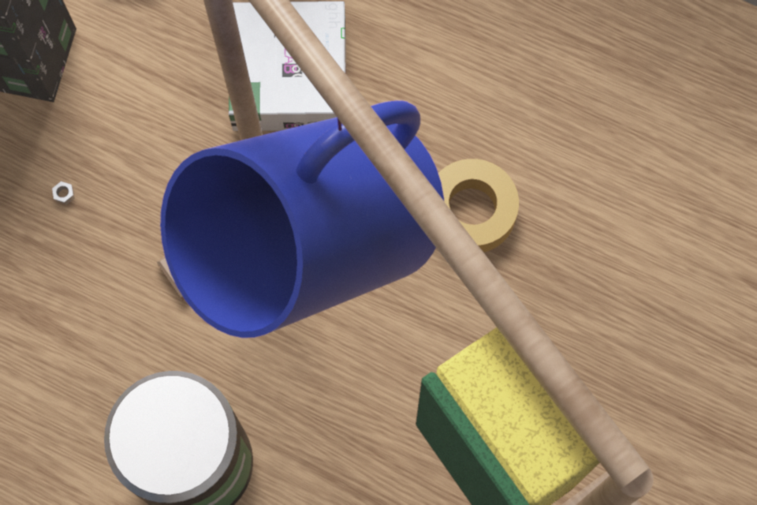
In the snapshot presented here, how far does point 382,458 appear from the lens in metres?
0.853

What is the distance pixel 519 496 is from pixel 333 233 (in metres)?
0.146

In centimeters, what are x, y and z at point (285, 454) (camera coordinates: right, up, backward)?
(-5.9, -12.8, -85.4)

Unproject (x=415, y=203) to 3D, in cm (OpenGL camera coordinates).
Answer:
(1.4, 1.8, -49.0)

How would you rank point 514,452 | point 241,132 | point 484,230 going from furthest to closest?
point 484,230, point 241,132, point 514,452

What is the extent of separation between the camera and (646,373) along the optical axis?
2.851ft

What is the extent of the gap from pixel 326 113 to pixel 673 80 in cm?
24.3

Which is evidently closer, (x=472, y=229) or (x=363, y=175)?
(x=363, y=175)

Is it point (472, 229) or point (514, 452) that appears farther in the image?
point (472, 229)

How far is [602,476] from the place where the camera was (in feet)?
2.752

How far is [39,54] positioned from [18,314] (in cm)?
17.1

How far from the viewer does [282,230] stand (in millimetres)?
654

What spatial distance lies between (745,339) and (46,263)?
18.20 inches

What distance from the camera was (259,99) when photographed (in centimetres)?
89.5

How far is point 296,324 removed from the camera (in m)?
0.879

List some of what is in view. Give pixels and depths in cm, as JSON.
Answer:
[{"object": "nut", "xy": [60, 188], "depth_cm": 90.4}]

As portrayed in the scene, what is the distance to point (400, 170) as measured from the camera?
1.618 feet

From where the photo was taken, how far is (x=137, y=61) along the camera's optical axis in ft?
3.071
